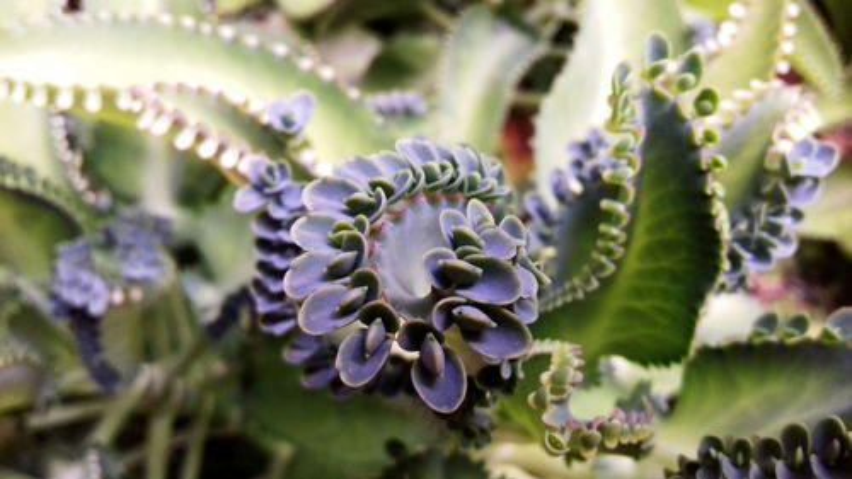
**Question:** What gripper opening do I need for the purple succulent leaf located at x=442, y=384? Answer in a sentence.
**Answer:** It measures about 0.009 m.

**Question:** Can you tell whether the rosette of leaves located at x=413, y=273 is broader than 0.02 m?
**Answer:** Yes

**Question:** Please report the distance between the lens and the purple succulent leaf located at x=442, y=384. Tell me briefly.
**Answer:** Depth: 0.276 m.

